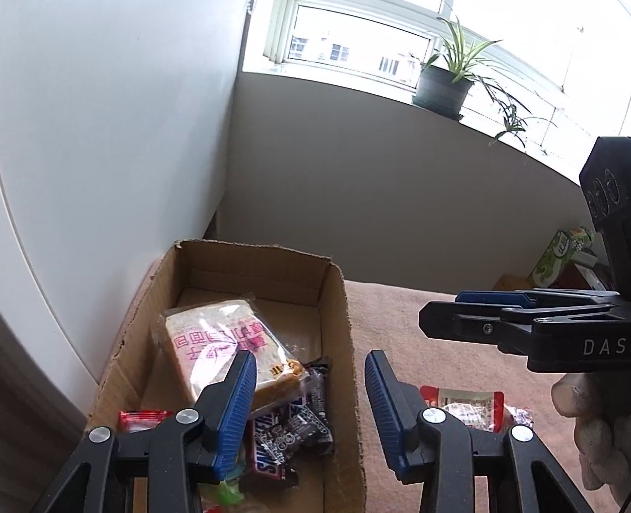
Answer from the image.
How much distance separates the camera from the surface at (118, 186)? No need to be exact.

The image puts the surface at (118, 186) at a depth of 0.24 meters.

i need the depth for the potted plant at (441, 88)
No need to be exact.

From where the picture was taken, the potted plant at (441, 88) is about 0.63 meters away.

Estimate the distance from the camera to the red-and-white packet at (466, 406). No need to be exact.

Along the camera's viewing axis, the red-and-white packet at (466, 406) is 0.26 meters out.

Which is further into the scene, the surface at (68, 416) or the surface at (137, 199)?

Looking at the surface at (68, 416) and the surface at (137, 199), the one further back is the surface at (137, 199).

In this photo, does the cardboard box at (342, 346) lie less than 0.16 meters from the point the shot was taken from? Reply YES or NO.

NO

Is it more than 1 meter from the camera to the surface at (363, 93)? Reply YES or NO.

NO

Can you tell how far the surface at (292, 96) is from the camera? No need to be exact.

From the viewpoint of this photo, the surface at (292, 96) is 0.64 meters away.

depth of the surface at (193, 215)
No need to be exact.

Seen from the camera, the surface at (193, 215) lies at a depth of 0.52 meters.

